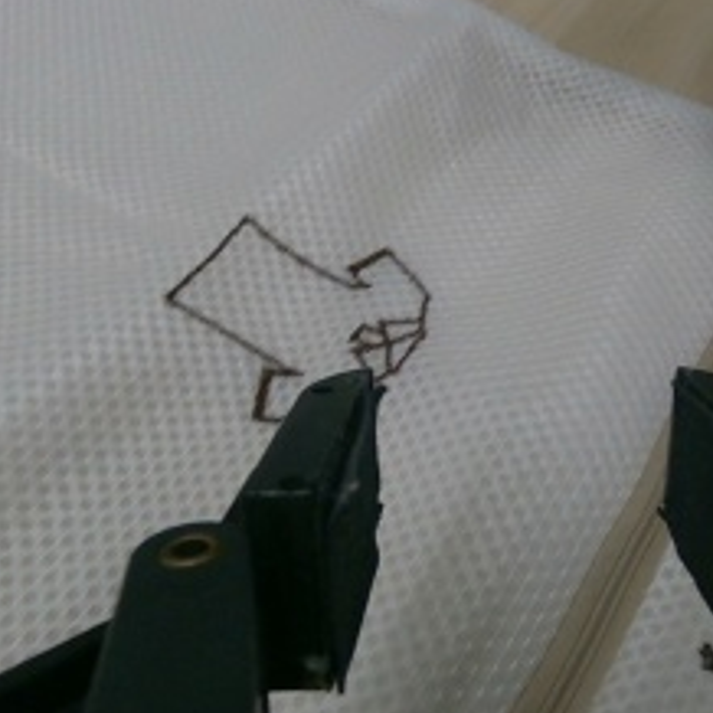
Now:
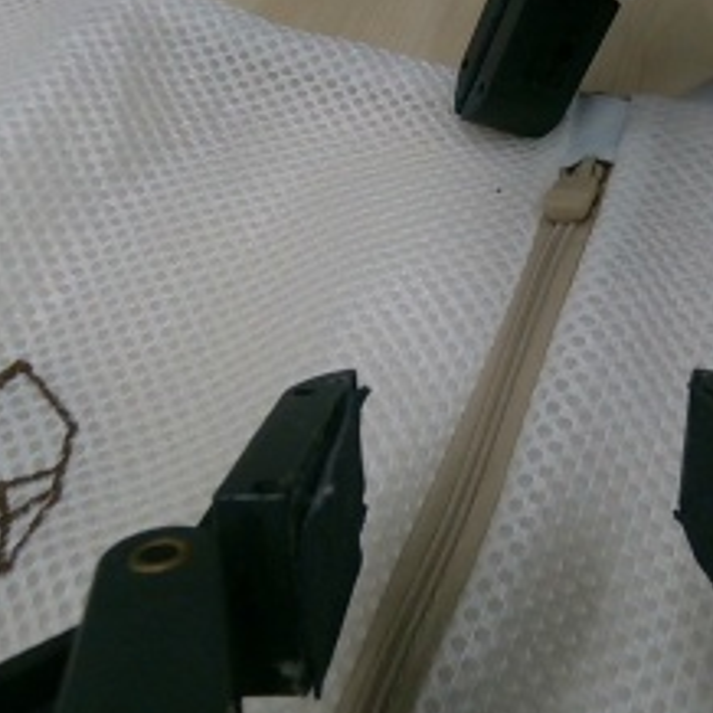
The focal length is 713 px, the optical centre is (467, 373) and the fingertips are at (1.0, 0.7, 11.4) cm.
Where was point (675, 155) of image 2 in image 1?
out of view
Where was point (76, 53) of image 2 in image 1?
[430, 53]
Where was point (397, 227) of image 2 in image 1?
[657, 214]
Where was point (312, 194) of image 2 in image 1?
[593, 177]
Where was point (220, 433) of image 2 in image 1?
[532, 319]
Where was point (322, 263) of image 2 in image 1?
[600, 225]
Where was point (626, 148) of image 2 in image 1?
out of view
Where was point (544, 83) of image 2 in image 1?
out of view
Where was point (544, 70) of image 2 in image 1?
out of view
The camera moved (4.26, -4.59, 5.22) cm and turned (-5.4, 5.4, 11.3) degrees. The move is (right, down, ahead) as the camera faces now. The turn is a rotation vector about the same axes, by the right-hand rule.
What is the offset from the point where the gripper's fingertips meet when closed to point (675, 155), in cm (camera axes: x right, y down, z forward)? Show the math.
Match in image 1: out of view, so can't triangulate
Depth by eye ≈ 17.6 cm
Right of the camera = (x − centre x) × depth ÷ focal length = (675 − 467) × 17.6 ÷ 713 = 5.1 cm
Down from the camera = (y − centre y) × depth ÷ focal length = (155 − 373) × 17.6 ÷ 713 = -5.4 cm
From the fingertips = (right, down, depth) − fingertips = (5.1, -5.4, 17.6) − (1.0, 0.7, 11.4) = (4.1, -6.1, 6.2) cm
Between the fingers? no
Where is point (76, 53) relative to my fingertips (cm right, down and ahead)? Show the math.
Match in image 1: (430, 53)
Lens distortion: small
With the camera's turn undone = (430, 53) rotated by (5.4, -5.4, -11.3) degrees = (286, -15)
Disparity in x = 286 − 76 = 210 px
Pixels from centre = 286 − 467 = -181 px
Depth = (focal length × move right − pixels from centre × move ahead) ÷ disparity = (713 × 4.26 − (-181) × 5.22) ÷ 210 = (3037.38 − (-944.82)) ÷ 210 = 3982.2 ÷ 210 = 19.0 cm
Right of the camera = (x − centre x) × depth ÷ focal length = (76 − 467) × 19.0 ÷ 713 = -10.4 cm
Down from the camera = (y − centre y) × depth ÷ focal length = (53 − 373) × 19.0 ÷ 713 = -8.5 cm
From the fingertips = (right, down, depth) − fingertips = (-10.4, -8.5, 19.0) − (1.0, 0.7, 11.4) = (-11.4, -9.2, 7.6) cm
Between the fingers? no
